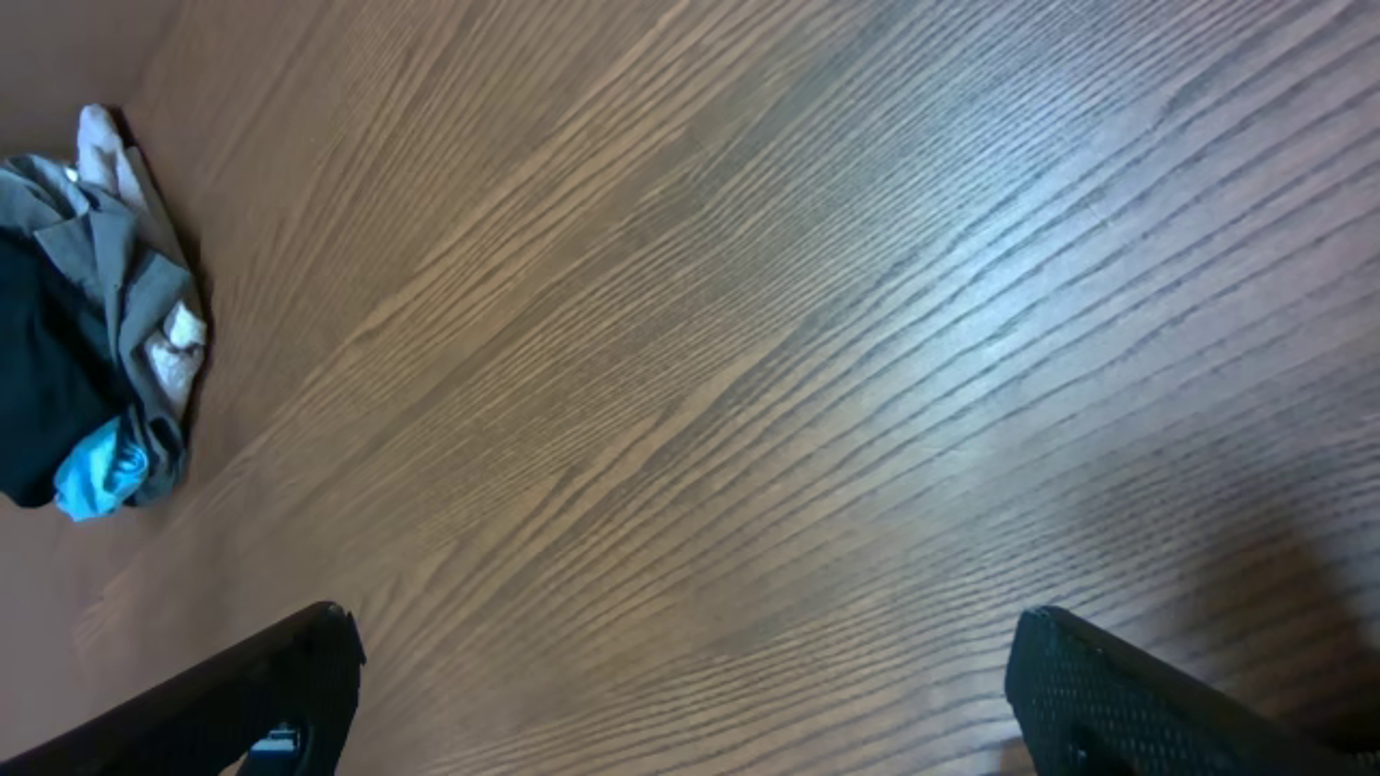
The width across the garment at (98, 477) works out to 0.057 m.
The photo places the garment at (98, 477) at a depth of 0.577 m.
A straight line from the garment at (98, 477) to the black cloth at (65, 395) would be 0.078 m long.
